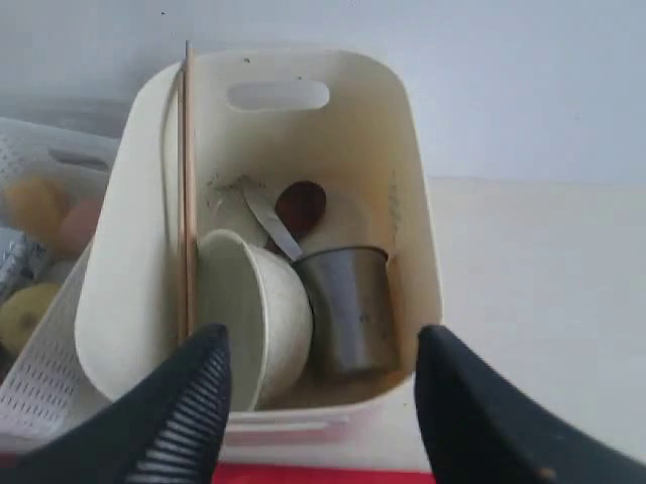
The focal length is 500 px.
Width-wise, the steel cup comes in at 2.1 inches.
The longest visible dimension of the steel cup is 3.3 inches.
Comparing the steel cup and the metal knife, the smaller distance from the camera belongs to the steel cup.
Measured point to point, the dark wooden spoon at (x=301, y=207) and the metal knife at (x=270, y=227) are 1.3 inches apart.
